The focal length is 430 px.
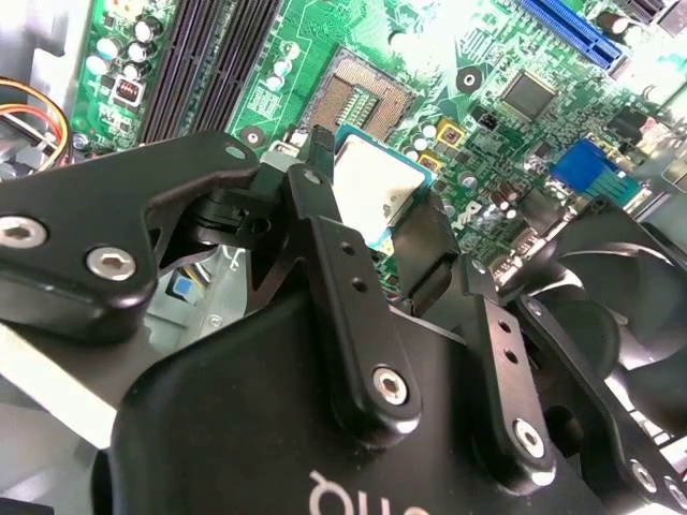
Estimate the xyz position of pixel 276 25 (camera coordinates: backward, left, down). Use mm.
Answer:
(-180, 28, -98)

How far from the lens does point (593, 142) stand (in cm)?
21.0

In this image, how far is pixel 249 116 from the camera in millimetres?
203

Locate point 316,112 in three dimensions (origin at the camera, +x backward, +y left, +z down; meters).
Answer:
(-0.201, 0.012, -0.068)

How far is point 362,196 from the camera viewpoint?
0.155 m

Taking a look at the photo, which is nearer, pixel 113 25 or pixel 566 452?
pixel 566 452

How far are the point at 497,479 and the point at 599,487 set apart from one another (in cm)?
3.6

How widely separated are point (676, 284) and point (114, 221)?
0.545ft

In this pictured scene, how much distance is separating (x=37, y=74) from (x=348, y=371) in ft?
0.711

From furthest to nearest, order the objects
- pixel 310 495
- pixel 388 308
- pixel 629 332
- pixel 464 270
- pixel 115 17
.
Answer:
1. pixel 115 17
2. pixel 629 332
3. pixel 464 270
4. pixel 388 308
5. pixel 310 495

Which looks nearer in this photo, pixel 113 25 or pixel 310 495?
pixel 310 495

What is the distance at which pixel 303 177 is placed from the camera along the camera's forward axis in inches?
4.35

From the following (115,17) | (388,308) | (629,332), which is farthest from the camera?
(115,17)

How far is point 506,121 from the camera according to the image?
206 mm

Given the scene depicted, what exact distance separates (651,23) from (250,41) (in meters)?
0.171

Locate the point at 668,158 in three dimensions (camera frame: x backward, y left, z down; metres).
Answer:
(-0.173, -0.135, -0.040)

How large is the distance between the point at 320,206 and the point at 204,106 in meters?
0.123

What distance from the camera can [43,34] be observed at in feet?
0.631

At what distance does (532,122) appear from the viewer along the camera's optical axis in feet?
0.676

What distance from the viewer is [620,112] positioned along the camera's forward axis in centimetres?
20.3

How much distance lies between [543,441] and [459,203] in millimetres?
173

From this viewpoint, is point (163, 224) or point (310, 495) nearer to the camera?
point (310, 495)

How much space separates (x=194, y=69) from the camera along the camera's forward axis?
18.5cm
